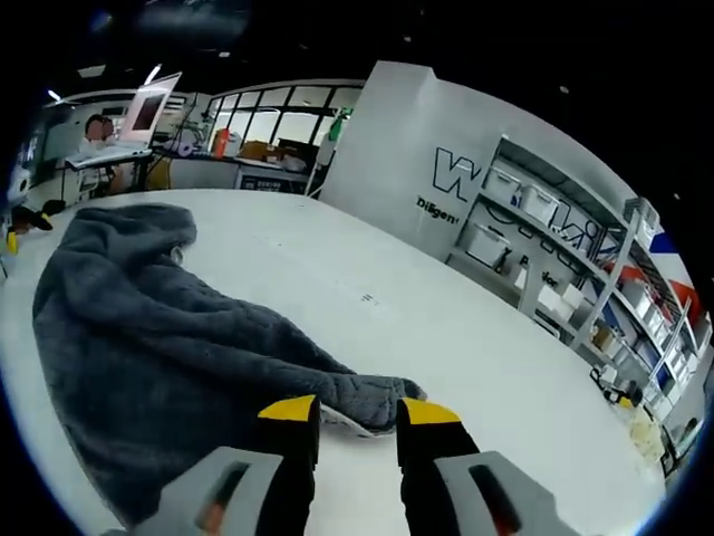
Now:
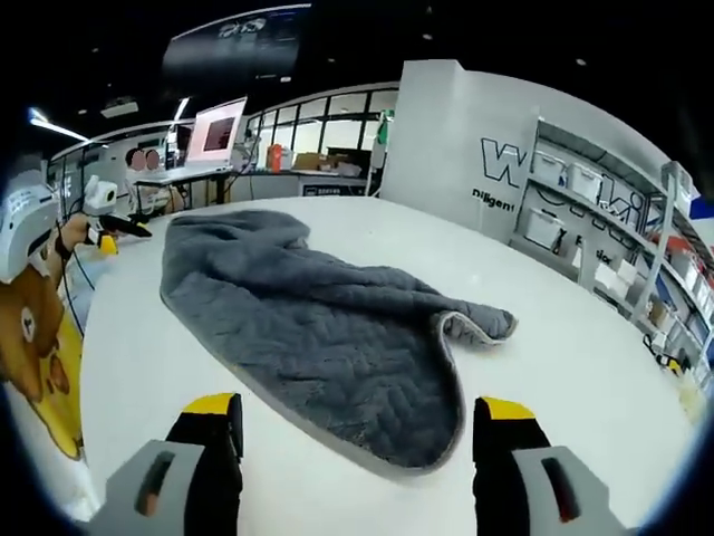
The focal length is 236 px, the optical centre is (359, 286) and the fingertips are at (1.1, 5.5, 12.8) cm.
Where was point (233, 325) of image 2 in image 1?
[58, 377]
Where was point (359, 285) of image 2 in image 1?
[187, 337]
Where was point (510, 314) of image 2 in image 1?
[416, 386]
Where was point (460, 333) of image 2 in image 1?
[325, 421]
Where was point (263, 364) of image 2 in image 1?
[74, 434]
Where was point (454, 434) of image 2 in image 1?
out of view
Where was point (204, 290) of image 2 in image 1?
[50, 322]
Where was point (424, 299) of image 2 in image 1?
[268, 371]
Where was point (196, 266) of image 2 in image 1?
[58, 284]
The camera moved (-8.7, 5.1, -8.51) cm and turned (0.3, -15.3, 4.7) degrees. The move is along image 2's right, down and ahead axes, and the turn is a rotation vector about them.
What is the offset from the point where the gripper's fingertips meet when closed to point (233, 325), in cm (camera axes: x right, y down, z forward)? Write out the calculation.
Match in image 1: (58, 377)
Lens distortion: too large to triangulate
Depth by eye ≈ 19.5 cm
Right of the camera ≈ -11.7 cm
Down from the camera ≈ 3.7 cm
From the fingertips = (right, down, depth) - fingertips = (-11.7, 3.7, 19.5) - (1.1, 5.5, 12.8) = (-12.8, -1.8, 6.7) cm
If I closed now, would that point be between the fingertips? no
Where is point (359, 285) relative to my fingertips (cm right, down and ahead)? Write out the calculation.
Match in image 1: (187, 337)
Lens distortion: too large to triangulate
Depth by eye ≈ 26.0 cm
Right of the camera = (x - centre x) × depth / focal length = (359 - 359) × 26.0 / 236 = 0.0 cm
Down from the camera = (y - centre y) × depth / focal length = (285 - 286) × 26.0 / 236 = -0.1 cm
From the fingertips = (right, down, depth) - fingertips = (0.0, -0.1, 26.0) - (1.1, 5.5, 12.8) = (-1.1, -5.6, 13.2) cm
If I closed now, would that point be between the fingertips? no
